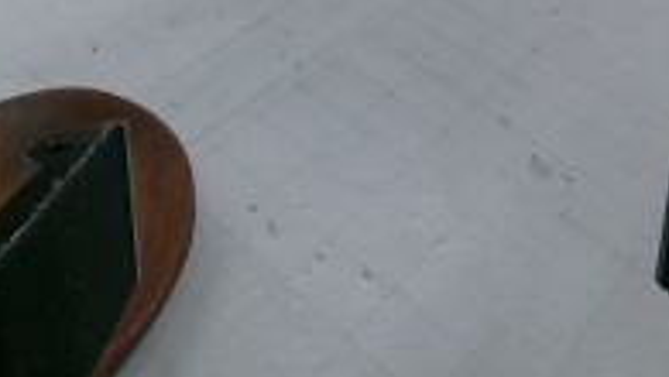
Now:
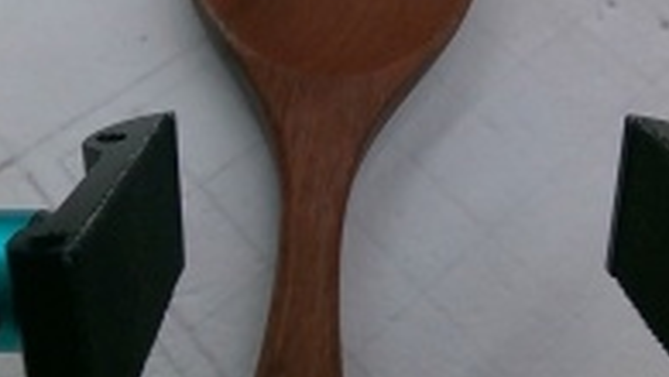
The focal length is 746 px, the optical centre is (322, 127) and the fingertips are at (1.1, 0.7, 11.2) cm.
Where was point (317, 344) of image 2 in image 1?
out of view
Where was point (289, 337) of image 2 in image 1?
out of view
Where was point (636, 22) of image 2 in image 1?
[340, 275]
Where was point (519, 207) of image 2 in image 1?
out of view
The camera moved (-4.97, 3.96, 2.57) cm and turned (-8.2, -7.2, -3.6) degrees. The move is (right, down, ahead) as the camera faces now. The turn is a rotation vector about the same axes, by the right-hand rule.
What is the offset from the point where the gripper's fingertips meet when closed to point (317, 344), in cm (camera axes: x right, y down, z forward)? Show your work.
Match in image 1: out of view, so can't triangulate
Estimated depth ~ 12.7 cm
Right of the camera = (x - centre x) * depth / focal length = (317 - 322) * 12.7 / 746 = -0.1 cm
Down from the camera = (y - centre y) * depth / focal length = (344 - 127) * 12.7 / 746 = 3.7 cm
Offset = (right, down, depth) - fingertips = (-0.1, 3.7, 12.7) - (1.1, 0.7, 11.2) = (-1.2, 3.0, 1.5) cm
If I closed now, would that point be between the fingertips? no
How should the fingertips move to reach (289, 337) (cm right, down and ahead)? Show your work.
Match in image 1: out of view, so can't triangulate
Estimated depth ~ 12.7 cm
Right of the camera = (x - centre x) * depth / focal length = (289 - 322) * 12.7 / 746 = -0.6 cm
Down from the camera = (y - centre y) * depth / focal length = (337 - 127) * 12.7 / 746 = 3.6 cm
Offset = (right, down, depth) - fingertips = (-0.6, 3.6, 12.7) - (1.1, 0.7, 11.2) = (-1.7, 2.9, 1.5) cm
If I closed now, would that point be between the fingertips? no
